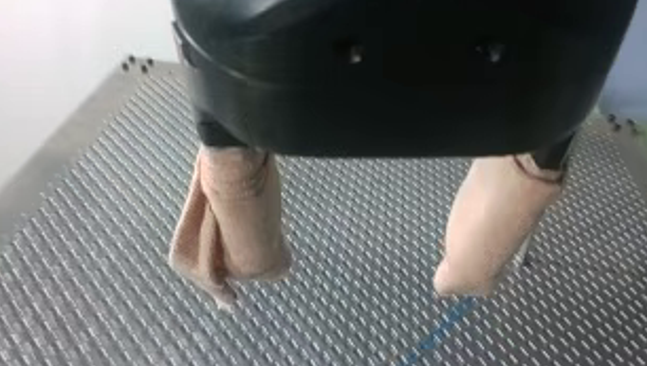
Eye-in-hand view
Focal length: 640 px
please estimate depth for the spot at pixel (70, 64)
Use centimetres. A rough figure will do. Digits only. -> 160
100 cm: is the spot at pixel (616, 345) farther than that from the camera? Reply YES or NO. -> NO
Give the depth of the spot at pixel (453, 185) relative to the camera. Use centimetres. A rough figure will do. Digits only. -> 82
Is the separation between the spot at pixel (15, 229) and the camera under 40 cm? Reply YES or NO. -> NO
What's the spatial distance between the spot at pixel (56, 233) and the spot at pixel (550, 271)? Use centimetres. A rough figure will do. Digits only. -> 53
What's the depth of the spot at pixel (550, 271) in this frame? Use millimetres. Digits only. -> 688
